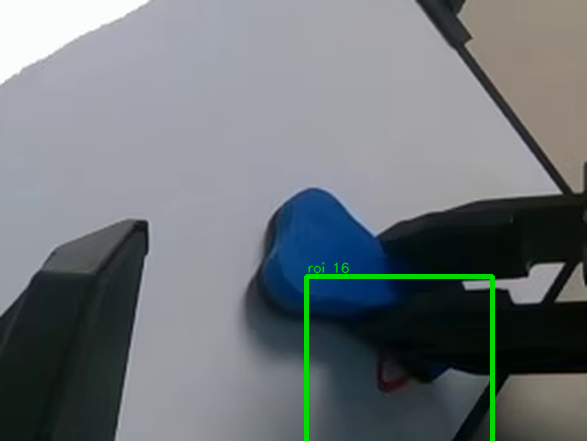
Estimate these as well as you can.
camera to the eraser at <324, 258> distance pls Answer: 28.5cm
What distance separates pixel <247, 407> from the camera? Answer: 27.1cm
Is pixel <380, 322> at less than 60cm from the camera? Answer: Yes
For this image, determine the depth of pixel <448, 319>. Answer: 27.0cm
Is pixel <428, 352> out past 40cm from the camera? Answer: No
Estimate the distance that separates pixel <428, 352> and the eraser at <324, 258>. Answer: 4.6cm
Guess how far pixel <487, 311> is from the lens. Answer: 26.2cm
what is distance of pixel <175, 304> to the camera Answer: 26.9cm
